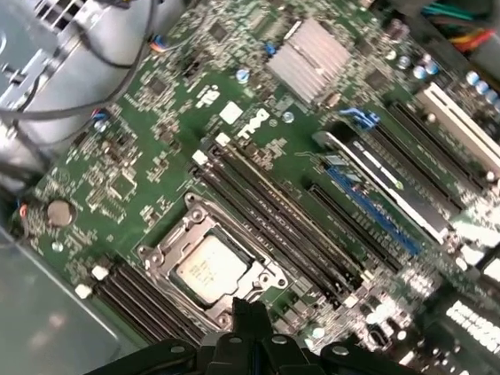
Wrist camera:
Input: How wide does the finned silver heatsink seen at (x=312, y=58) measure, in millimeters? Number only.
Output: 45
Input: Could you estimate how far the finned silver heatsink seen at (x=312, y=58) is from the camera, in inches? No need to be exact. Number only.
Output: 10
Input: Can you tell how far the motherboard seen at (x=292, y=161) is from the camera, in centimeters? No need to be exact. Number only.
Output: 27
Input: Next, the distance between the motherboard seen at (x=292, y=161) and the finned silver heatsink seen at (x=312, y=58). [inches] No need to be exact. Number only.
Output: 3
